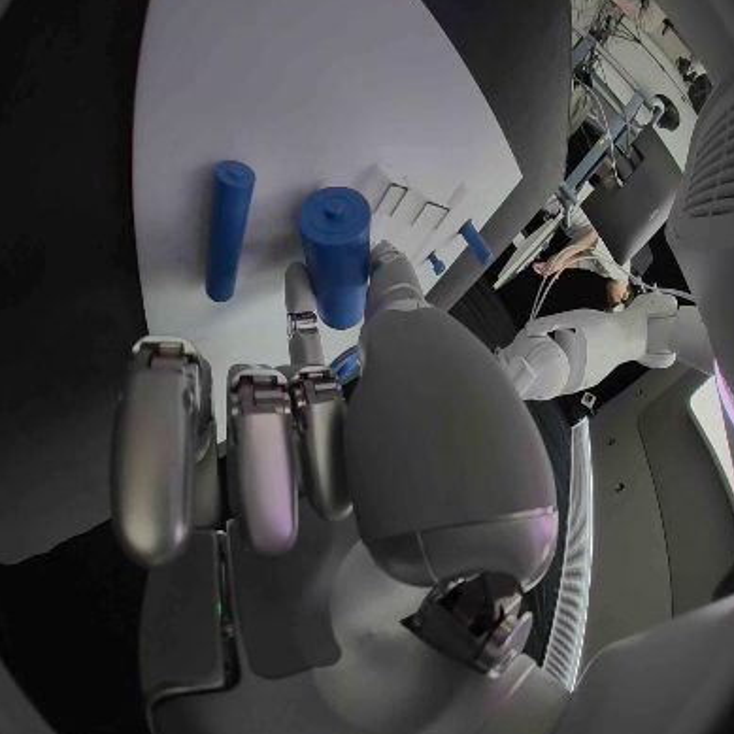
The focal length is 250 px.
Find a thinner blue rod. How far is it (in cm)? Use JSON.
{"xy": [225, 225], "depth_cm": 7.8}
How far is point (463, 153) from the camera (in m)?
0.159
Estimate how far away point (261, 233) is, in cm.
11.1
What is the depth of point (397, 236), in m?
0.161
